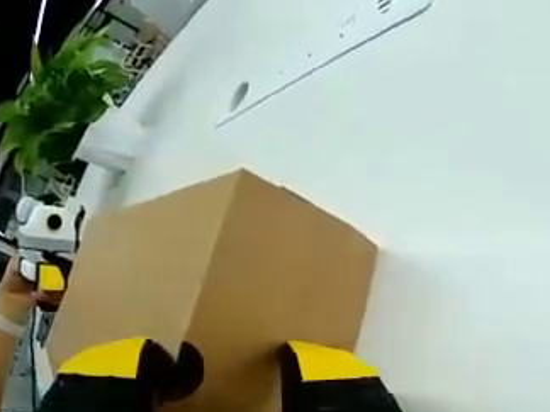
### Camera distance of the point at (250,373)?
About 11.4 cm.

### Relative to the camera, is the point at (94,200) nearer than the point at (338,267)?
no

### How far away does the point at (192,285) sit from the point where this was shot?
11.1 cm from the camera.

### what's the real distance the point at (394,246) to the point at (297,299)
Roughly 7.2 cm in a straight line.

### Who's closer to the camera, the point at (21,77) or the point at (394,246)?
The nearer one is the point at (394,246).

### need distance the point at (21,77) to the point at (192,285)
Just about 552.5 cm.

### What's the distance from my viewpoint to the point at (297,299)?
Around 13.0 cm.

